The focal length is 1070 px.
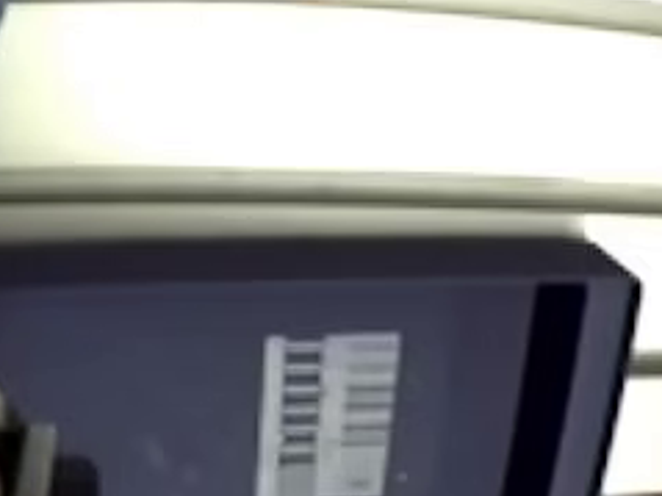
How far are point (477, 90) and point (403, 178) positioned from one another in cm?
3.0

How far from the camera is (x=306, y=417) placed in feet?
0.918

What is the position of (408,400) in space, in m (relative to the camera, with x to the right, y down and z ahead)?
(0.021, 0.041, 0.285)

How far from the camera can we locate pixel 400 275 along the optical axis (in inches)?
9.73

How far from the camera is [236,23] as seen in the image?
247 mm

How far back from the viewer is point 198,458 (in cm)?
27.7

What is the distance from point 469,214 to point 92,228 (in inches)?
3.85

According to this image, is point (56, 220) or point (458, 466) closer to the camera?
point (56, 220)

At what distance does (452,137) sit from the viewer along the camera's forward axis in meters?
0.269

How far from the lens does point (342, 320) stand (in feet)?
0.894

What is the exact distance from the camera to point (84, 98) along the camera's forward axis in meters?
0.244

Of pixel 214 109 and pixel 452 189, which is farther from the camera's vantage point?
pixel 452 189

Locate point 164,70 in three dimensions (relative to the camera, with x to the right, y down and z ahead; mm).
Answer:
(-38, -42, 247)

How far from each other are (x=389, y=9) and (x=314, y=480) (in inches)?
4.99

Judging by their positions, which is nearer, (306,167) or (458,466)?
(306,167)

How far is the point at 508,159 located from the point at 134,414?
0.386 feet

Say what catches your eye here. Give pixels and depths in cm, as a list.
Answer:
- dark blue tray [131,367]: 26.4 cm

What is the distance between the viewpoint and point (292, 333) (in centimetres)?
27.0
